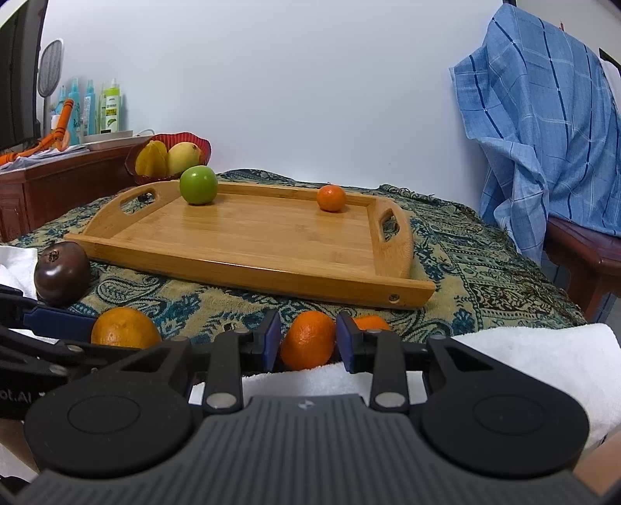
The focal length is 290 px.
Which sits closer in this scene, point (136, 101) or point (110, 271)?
point (110, 271)

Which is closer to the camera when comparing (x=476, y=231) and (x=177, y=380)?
(x=177, y=380)

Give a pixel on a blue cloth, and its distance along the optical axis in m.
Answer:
(543, 136), 0.503 m

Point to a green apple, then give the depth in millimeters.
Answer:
[198, 185], 385 millimeters

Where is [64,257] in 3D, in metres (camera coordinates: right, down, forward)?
(-0.220, 0.008, 0.192)

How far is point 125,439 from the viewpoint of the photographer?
0.038 meters

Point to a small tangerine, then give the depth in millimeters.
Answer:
(331,197), 392 millimeters

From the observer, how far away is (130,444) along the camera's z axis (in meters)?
0.037

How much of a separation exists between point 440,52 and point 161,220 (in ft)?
2.648

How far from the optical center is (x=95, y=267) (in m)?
0.242

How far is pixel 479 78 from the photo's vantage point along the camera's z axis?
588 mm

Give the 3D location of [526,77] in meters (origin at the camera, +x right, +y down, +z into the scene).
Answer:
(0.542, -0.421, 0.465)

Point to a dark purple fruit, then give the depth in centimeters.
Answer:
(61, 273), 18.4 centimeters

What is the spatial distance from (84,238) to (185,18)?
0.858 m

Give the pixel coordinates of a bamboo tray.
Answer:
(252, 249)

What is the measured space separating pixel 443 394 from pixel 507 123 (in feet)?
2.622

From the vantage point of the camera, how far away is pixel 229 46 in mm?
687

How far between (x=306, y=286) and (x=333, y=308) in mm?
28

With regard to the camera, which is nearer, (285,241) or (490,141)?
(285,241)

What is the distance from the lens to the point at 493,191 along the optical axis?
26.30 inches

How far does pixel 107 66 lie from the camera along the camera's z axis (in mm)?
732

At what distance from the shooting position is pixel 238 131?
0.787 metres
